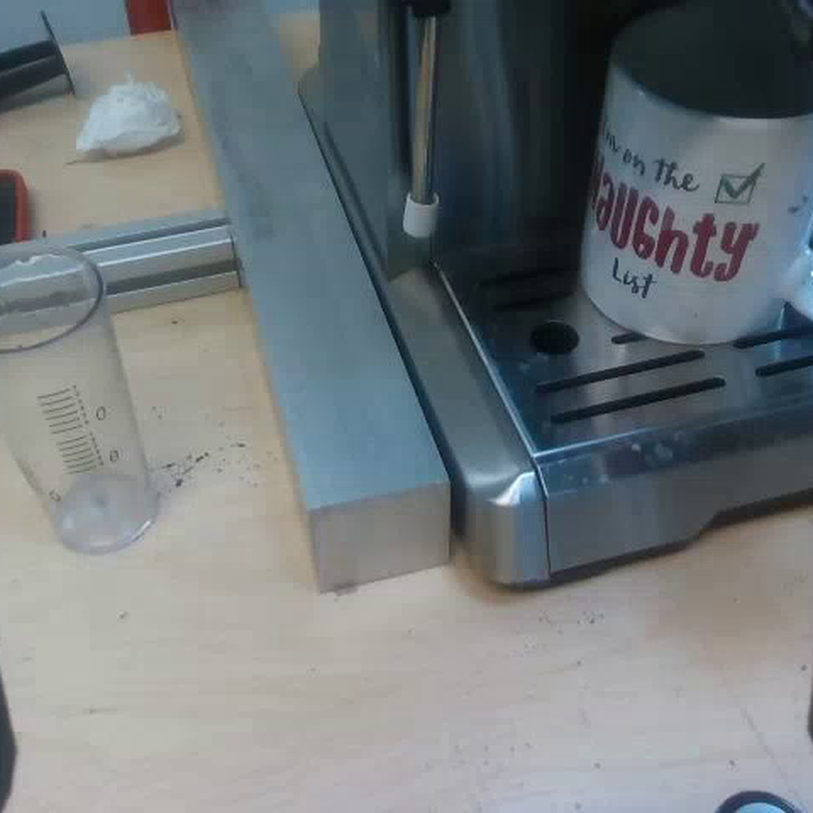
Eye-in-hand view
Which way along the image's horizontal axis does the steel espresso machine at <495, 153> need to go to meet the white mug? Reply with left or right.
right
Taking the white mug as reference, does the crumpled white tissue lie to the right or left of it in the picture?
left
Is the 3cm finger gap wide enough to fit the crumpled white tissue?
No.
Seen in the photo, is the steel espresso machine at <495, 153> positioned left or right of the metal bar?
right
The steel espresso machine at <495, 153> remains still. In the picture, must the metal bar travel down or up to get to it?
up
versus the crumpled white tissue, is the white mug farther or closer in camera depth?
closer
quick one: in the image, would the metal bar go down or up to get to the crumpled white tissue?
up
